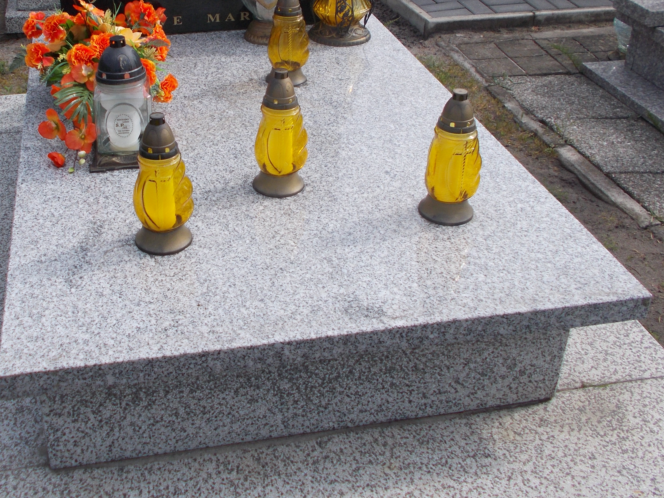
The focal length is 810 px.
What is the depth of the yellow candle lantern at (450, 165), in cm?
154.1
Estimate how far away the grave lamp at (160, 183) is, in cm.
145.6
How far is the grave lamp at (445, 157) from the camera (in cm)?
154.1
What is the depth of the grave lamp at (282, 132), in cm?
162.7
